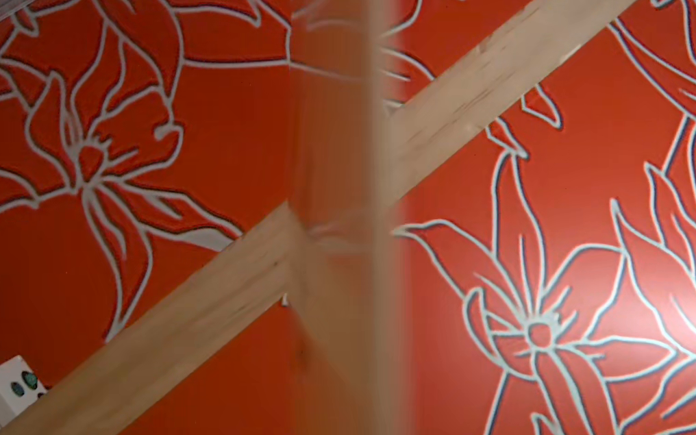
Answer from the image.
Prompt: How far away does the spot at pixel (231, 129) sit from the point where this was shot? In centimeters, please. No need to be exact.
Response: About 51 centimeters.

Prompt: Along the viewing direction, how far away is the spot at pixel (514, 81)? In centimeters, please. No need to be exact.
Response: About 19 centimeters.

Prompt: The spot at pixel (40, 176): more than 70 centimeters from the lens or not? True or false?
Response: False.

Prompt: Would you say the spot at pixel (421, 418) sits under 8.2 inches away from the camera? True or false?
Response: False.

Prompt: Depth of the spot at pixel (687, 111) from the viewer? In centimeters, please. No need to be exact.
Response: About 64 centimeters.

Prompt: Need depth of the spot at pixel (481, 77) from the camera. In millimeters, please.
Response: About 188 millimeters.

